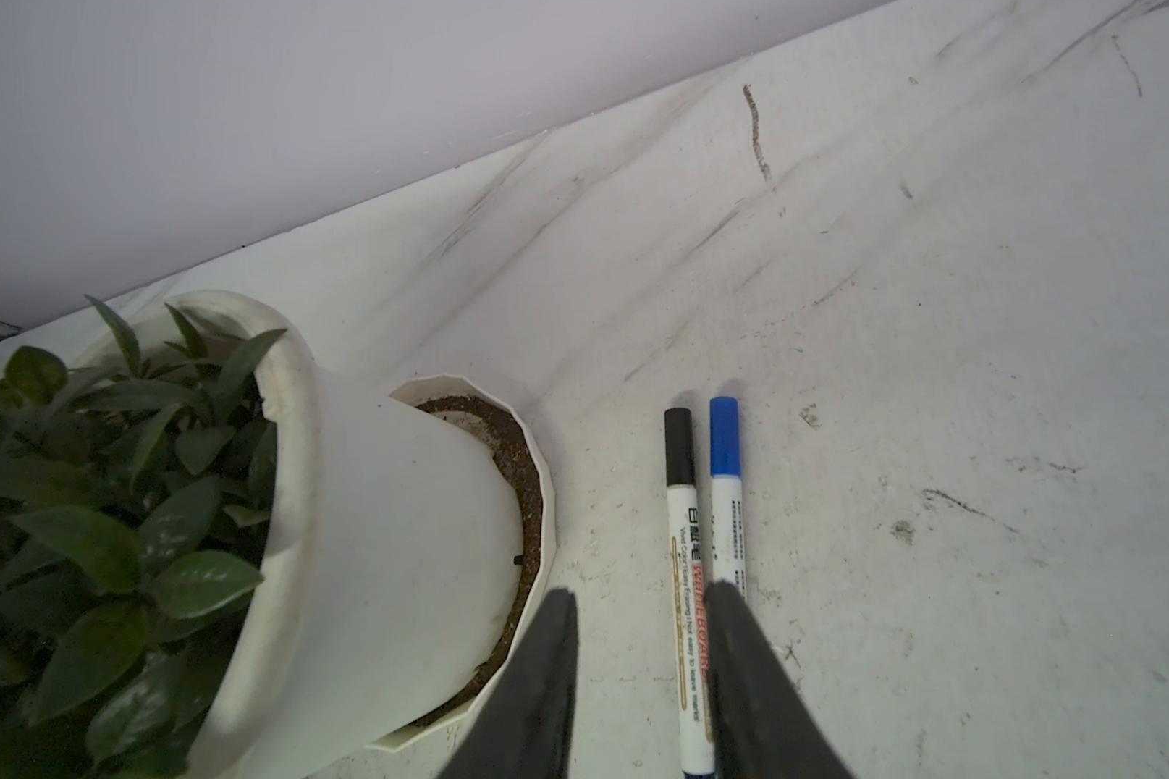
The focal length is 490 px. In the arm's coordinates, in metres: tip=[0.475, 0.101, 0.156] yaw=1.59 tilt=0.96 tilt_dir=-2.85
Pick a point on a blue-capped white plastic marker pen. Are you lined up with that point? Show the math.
Blue-capped white plastic marker pen: at (727, 509)
Going straight down, the gripper lands at: (742, 592)
Gap right in the image ≈ -0.003 m
Gap up in the image ≈ 0.031 m
Image right, in the arm's axes = (cos(yaw), sin(yaw)) = (cos(1.59), sin(1.59)) = (-0.019, 1.000)
Image up, in the arm's axes = (-sin(yaw), cos(yaw)) = (-1.000, -0.019)
Move = gap right × image right + gap up × image up = -0.003 × (-0.019, 1.000) + 0.031 × (-1.000, -0.019) = (-0.031, -0.004) m
Goal = tip + move = (0.475, 0.101) + (-0.031, -0.004) = (0.444, 0.097) m
Length of the move = √((-0.031)² + (-0.004)²) = 0.031 m
Lined up (within 0.02 m)? 0.031 ≥ 0.02, so no
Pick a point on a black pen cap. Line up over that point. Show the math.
Black pen cap: at (674, 418)
Going straight down, the gripper lands at: (742, 592)
Gap right in the image ≈ -0.024 m
Gap up in the image ≈ 0.069 m
Image right, in the arm's axes = (cos(yaw), sin(yaw)) = (cos(1.59), sin(1.59)) = (-0.019, 1.000)
Image up, in the arm's axes = (-sin(yaw), cos(yaw)) = (-1.000, -0.019)
Move = gap right × image right + gap up × image up = -0.024 × (-0.019, 1.000) + 0.069 × (-1.000, -0.019) = (-0.069, -0.025) m
Goal = tip + move = (0.475, 0.101) + (-0.069, -0.025) = (0.406, 0.076) m
Length of the move = √((-0.069)² + (-0.025)²) = 0.073 m
Lined up before moving (within 0.02 m)? 0.073 ≥ 0.02, so no
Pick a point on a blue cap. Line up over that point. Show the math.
Blue cap: at (723, 406)
Going straight down, the gripper lands at: (742, 592)
Gap right in the image ≈ -0.001 m
Gap up in the image ≈ 0.073 m
Image right, in the arm's axes = (cos(yaw), sin(yaw)) = (cos(1.59), sin(1.59)) = (-0.019, 1.000)
Image up, in the arm's axes = (-sin(yaw), cos(yaw)) = (-1.000, -0.019)
Move = gap right × image right + gap up × image up = -0.001 × (-0.019, 1.000) + 0.073 × (-1.000, -0.019) = (-0.073, -0.002) m
Goal = tip + move = (0.475, 0.101) + (-0.073, -0.002) = (0.402, 0.099) m
Length of the move = √((-0.073)² + (-0.002)²) = 0.073 m
Lined up before moving (within 0.02 m)? 0.073 ≥ 0.02, so no
